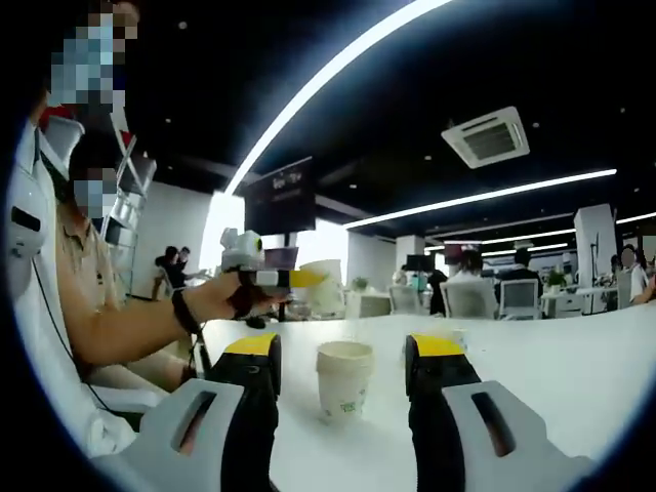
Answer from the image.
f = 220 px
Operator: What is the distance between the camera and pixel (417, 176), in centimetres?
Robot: 346
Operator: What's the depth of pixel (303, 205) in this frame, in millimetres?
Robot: 1023
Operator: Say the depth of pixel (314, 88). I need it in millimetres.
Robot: 1681
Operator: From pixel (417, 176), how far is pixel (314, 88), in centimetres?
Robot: 240
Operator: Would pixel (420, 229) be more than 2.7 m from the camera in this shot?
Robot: Yes
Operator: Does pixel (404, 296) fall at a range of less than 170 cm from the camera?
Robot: No
